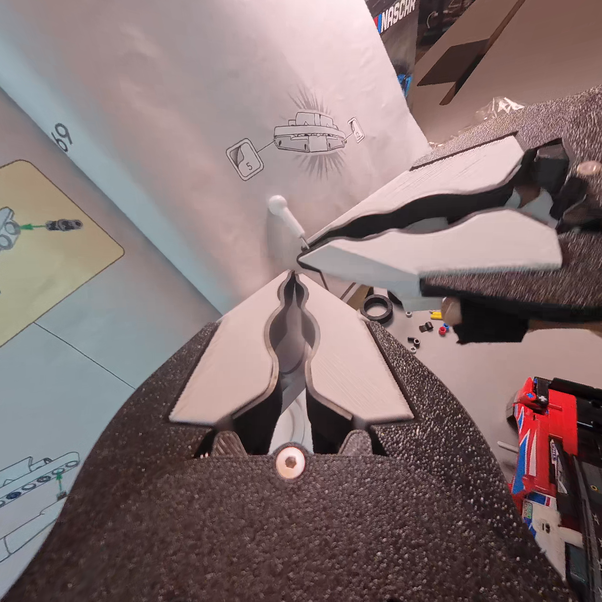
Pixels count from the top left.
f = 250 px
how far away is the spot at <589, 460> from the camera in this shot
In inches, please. 6.9 in from the camera.
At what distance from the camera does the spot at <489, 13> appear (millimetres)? I'd estimate 805 mm.
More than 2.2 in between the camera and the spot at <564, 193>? Yes.
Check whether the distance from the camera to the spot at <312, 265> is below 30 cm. Yes.
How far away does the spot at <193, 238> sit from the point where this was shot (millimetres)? Depth: 117 mm.
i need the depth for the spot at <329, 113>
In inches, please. It's 6.4 in away.
